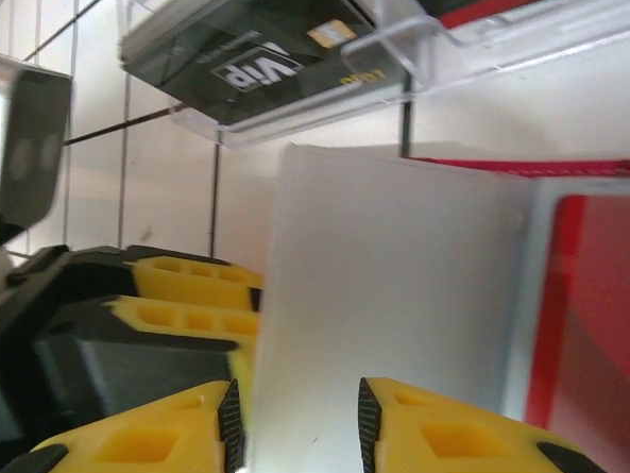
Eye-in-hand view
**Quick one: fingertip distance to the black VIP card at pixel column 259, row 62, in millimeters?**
105mm.

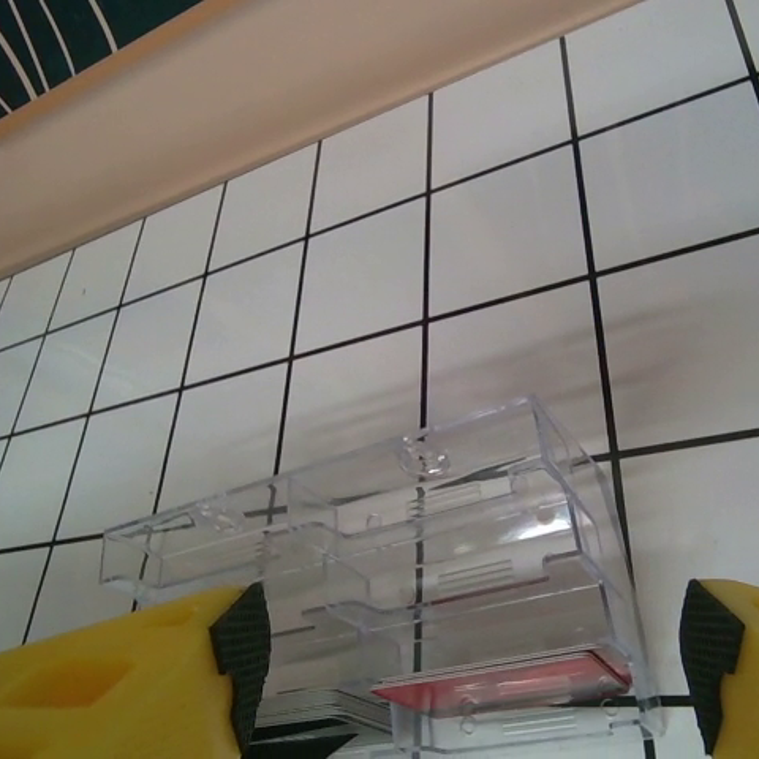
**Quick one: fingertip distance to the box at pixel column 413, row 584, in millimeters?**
218mm.

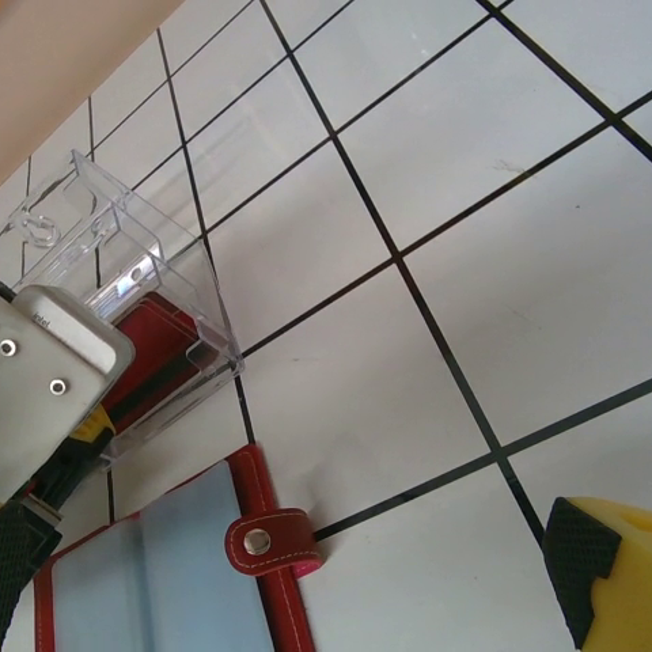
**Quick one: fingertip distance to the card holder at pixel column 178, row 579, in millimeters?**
171mm.

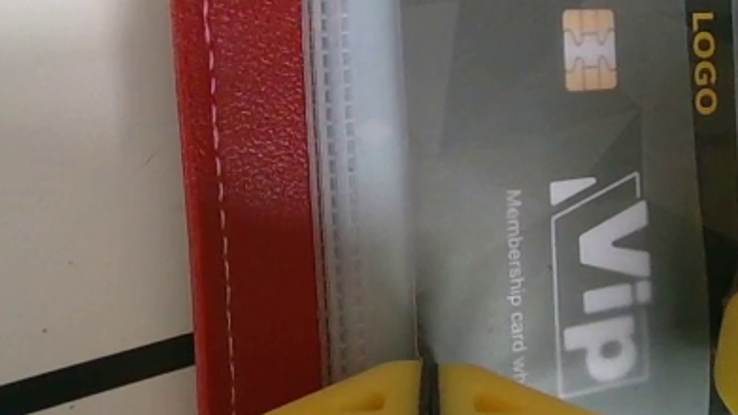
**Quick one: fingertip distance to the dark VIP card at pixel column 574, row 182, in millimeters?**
34mm.

